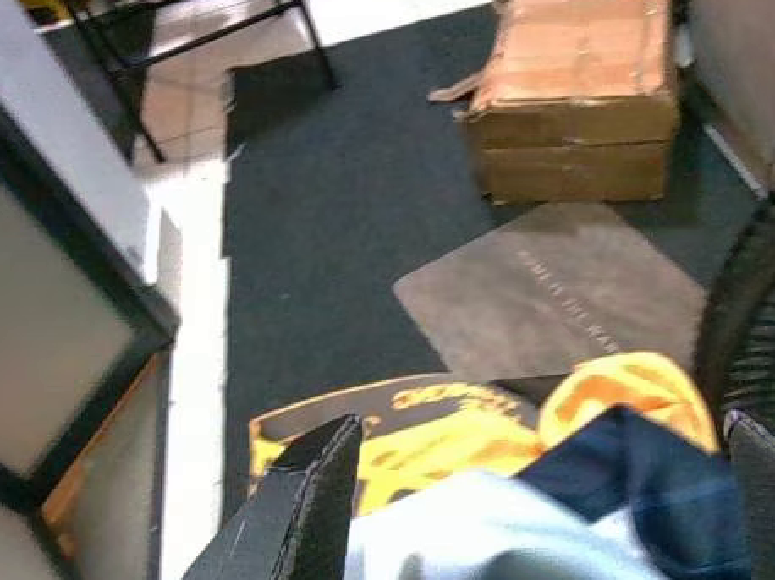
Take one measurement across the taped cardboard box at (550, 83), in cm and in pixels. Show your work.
Physical span ≈ 26.4 cm
Endpoints: (478, 86), (674, 79)
Span in pixels = √((674 − 478)² + (86 − 79)²) = 196 px
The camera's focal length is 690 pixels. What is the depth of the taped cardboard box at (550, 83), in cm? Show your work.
Depth = focal length × physical span / span in pixels = 690 × 26.4 / 196 = 92.9 cm
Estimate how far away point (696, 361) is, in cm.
35.7
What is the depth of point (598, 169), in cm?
96.6
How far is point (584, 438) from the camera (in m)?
0.187
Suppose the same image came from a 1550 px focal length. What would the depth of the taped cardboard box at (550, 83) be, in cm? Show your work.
Depth = focal length × physical span / span in pixels = 1550 × 26.4 / 196 = 208.8 cm
